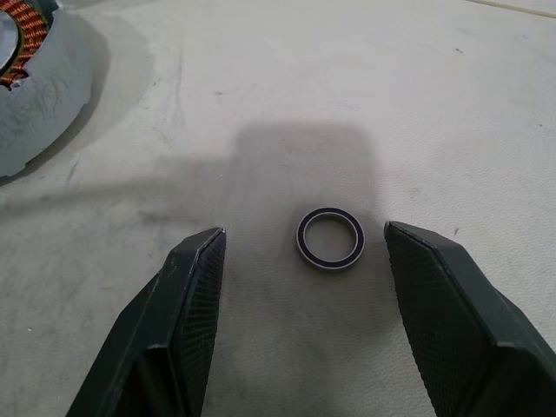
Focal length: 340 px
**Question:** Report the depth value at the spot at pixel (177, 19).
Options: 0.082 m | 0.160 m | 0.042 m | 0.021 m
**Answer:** 0.160 m

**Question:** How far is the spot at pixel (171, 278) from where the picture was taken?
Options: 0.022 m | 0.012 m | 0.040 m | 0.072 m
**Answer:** 0.072 m

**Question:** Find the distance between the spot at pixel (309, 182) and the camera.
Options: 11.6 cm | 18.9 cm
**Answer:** 11.6 cm

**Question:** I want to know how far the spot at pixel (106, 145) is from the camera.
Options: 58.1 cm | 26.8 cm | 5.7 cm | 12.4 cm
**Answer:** 12.4 cm

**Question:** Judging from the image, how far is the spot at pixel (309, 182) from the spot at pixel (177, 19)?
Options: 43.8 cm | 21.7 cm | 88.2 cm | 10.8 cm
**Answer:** 10.8 cm

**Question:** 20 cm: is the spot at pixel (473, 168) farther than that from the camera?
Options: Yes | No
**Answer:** No

